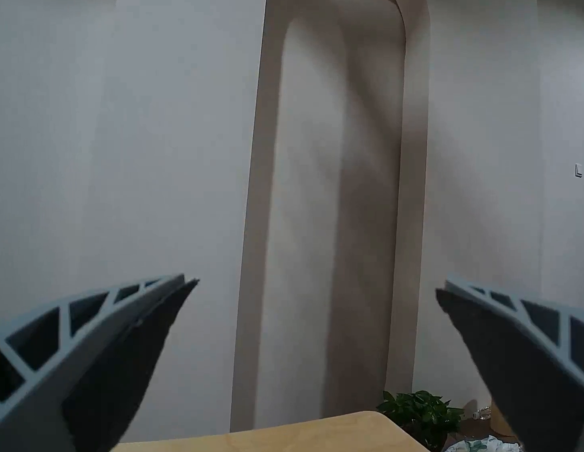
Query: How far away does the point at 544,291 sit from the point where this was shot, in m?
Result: 2.455 m or so.
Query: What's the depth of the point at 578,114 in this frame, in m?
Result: 2.575 m.
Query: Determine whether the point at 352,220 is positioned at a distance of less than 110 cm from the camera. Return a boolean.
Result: False
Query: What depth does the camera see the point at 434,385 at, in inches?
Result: Depth: 69.0 in.
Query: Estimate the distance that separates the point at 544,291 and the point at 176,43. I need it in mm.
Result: Around 2630 mm.
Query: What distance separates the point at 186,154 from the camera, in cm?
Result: I'd say 125.3 cm.
